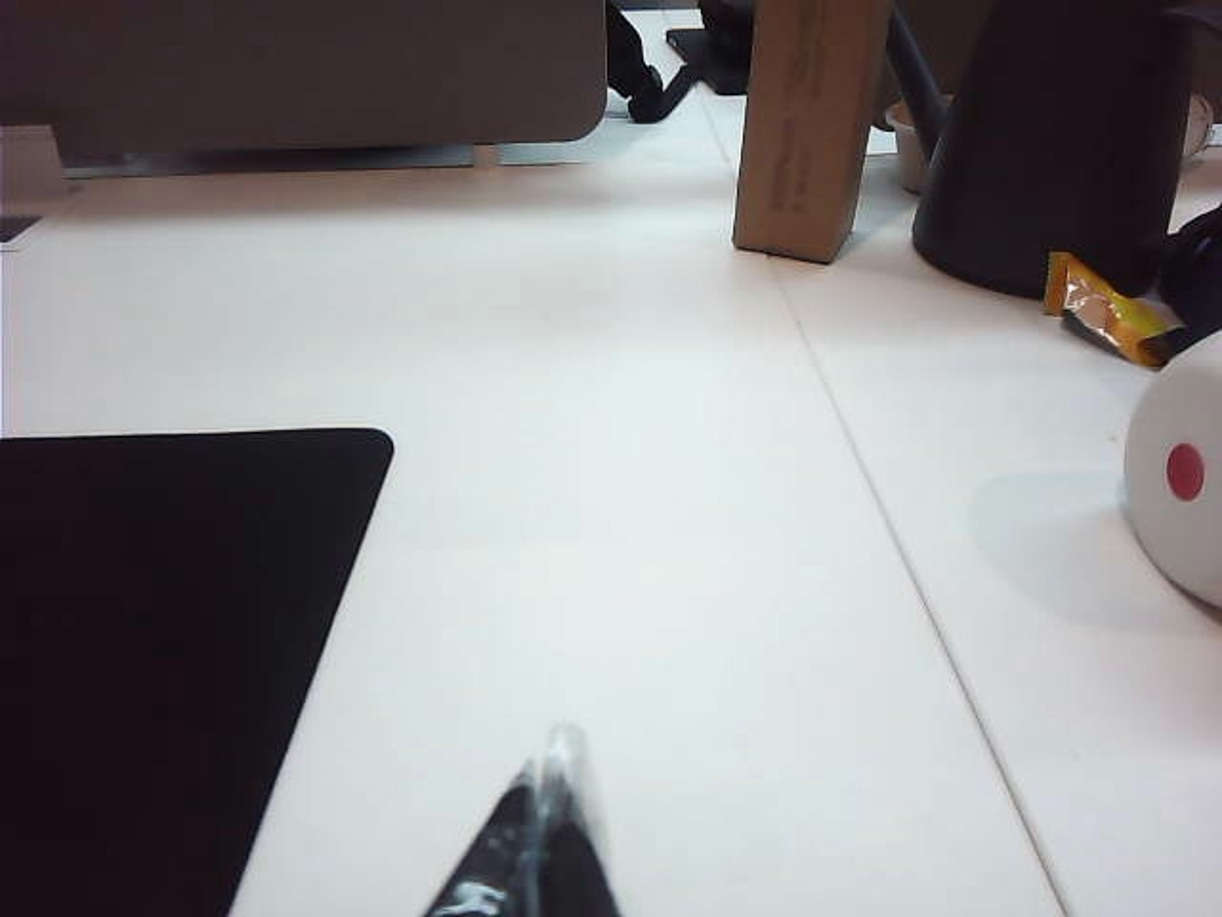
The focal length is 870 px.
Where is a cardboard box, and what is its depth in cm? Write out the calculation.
Location: (814, 121)
Edge pixels: (747, 115), (867, 133)
Size in the image = sqrt((867 - 747)^2 + (133 - 115)^2) = 121 px
Real size ≈ 7.2 cm
Depth = focal length * real size / size in the image = 870 * 7.2 / 121 = 51.8 cm
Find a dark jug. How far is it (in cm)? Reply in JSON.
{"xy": [1058, 144], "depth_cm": 46.5}
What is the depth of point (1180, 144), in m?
0.471
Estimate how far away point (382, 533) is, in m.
0.340
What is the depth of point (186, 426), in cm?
40.5
